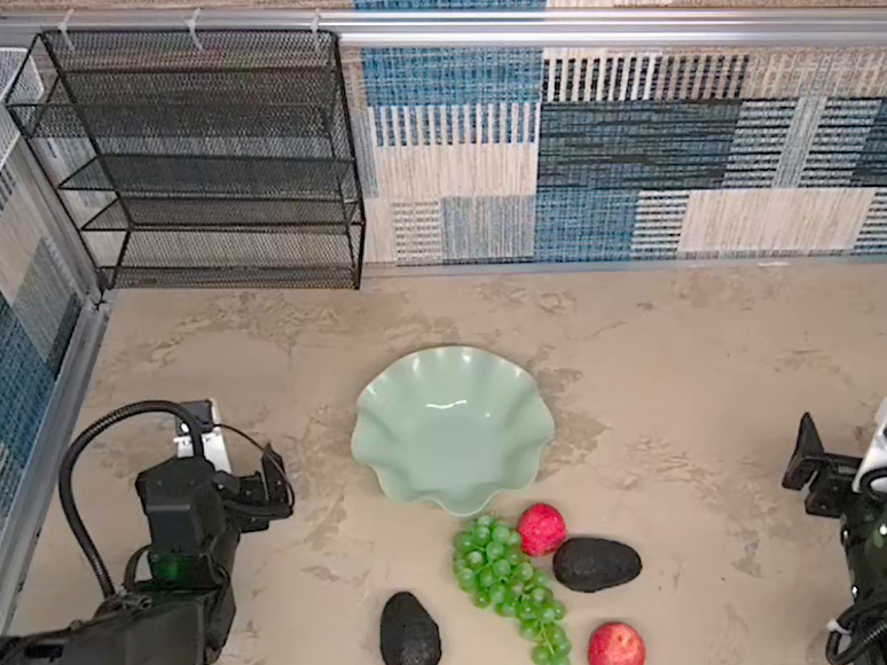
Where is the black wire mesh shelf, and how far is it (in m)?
(181, 157), 1.126 m
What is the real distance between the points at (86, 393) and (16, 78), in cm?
40.5
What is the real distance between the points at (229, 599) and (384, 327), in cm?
51.4
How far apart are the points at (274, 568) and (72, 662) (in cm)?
48.3
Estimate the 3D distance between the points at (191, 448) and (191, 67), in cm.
48.4
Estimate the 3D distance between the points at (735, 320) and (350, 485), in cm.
56.7
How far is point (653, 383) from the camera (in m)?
1.121
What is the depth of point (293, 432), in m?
1.065
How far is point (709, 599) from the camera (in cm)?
93.1
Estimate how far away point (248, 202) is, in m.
1.170
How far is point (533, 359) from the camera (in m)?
1.132
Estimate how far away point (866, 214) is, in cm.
121.7
